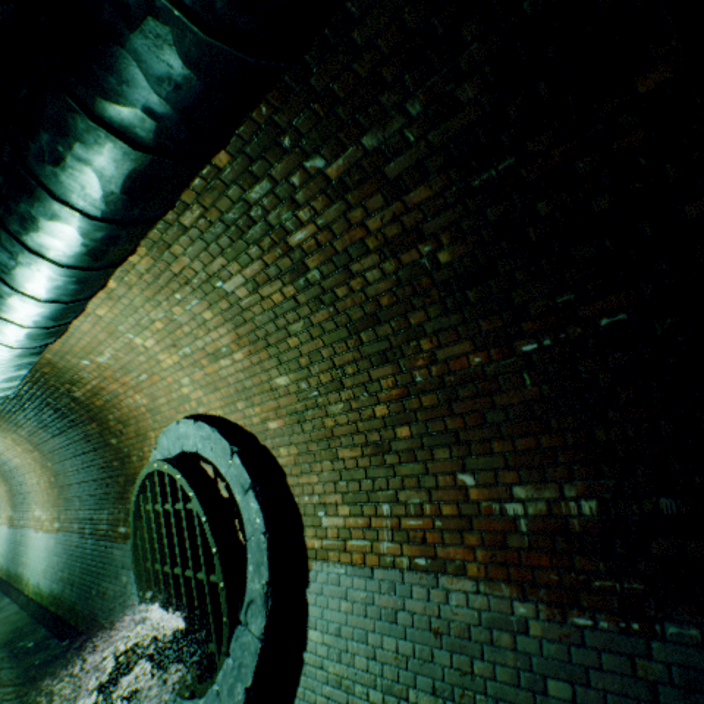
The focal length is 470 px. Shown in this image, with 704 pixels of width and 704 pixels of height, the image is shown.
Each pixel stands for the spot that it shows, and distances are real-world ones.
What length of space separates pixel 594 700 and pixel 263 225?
335cm

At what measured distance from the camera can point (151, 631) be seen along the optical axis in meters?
5.62

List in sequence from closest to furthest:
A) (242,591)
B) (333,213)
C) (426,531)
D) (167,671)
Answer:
(333,213), (426,531), (242,591), (167,671)

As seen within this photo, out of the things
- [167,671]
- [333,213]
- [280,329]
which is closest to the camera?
[333,213]

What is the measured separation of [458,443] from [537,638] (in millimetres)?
1180

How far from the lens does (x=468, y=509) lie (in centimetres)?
294

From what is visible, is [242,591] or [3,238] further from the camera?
[242,591]

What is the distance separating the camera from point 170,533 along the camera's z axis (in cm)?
534

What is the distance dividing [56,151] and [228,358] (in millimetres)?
3094

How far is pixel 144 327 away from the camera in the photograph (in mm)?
5014

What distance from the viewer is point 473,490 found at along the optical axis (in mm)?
2935

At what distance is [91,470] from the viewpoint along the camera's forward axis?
919 centimetres

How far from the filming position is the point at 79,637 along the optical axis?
8.17 m

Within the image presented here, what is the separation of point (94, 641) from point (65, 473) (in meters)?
4.23

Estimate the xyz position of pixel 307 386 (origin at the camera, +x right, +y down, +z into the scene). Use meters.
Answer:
(-0.38, 0.30, 4.05)

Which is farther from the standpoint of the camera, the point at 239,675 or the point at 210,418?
the point at 210,418

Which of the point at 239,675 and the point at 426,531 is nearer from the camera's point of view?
the point at 426,531

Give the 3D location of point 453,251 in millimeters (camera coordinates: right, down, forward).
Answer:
(589, -573, 2710)

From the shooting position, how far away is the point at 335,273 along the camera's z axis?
3.29 meters

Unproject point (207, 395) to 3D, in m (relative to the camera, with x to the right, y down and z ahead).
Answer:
(-1.59, 0.48, 5.23)

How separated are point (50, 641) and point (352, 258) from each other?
10158mm

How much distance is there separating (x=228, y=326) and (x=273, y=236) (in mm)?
1285

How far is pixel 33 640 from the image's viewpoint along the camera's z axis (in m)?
9.30
